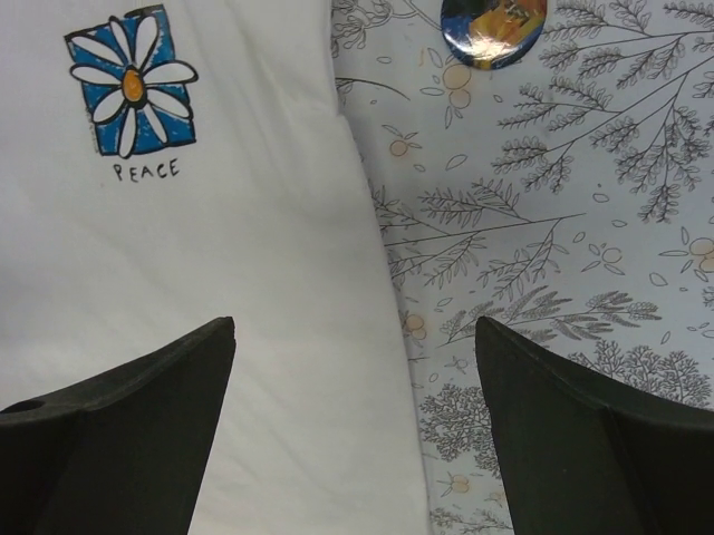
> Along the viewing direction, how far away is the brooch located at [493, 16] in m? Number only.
0.187
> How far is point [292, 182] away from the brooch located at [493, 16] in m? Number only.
0.125
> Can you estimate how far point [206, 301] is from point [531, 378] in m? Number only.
0.232
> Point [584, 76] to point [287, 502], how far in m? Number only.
0.337
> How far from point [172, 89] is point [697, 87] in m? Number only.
0.252
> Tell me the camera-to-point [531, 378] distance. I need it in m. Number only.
0.101
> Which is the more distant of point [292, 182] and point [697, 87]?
point [292, 182]
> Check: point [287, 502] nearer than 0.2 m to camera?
Nope.
